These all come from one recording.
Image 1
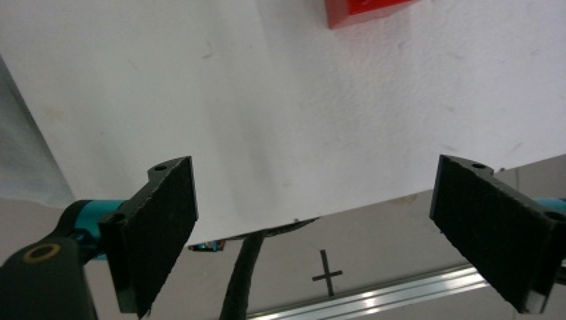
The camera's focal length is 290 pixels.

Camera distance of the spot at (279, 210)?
The spot at (279, 210) is at a depth of 17.5 centimeters.

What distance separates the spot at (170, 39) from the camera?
The z-distance from the camera to the spot at (170, 39) is 14.3 centimeters.

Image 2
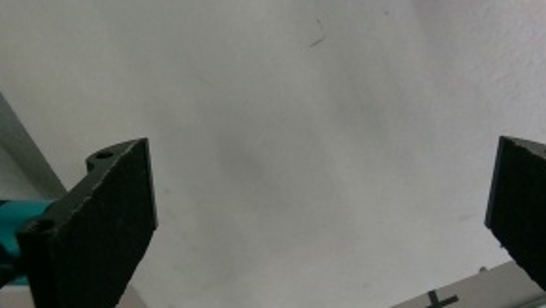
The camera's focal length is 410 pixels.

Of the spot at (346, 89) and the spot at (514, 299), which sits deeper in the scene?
Checking the spot at (346, 89) against the spot at (514, 299), the farther from the camera turns out to be the spot at (514, 299).

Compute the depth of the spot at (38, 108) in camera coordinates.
The depth of the spot at (38, 108) is 13.1 centimeters.

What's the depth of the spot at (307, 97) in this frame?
The spot at (307, 97) lies at roughly 13.3 centimeters from the camera.

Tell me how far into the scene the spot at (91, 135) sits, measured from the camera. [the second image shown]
Looking through the camera, the spot at (91, 135) is about 13.5 centimeters away.

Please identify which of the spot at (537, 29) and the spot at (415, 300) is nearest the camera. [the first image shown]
Weighing the spot at (537, 29) against the spot at (415, 300) for camera distance, the nearer is the spot at (537, 29).

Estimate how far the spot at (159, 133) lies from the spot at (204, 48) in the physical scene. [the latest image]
The direct distance between the spot at (204, 48) and the spot at (159, 133) works out to 3.2 centimeters.

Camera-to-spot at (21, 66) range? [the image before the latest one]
The camera is separated from the spot at (21, 66) by 14.2 centimeters.

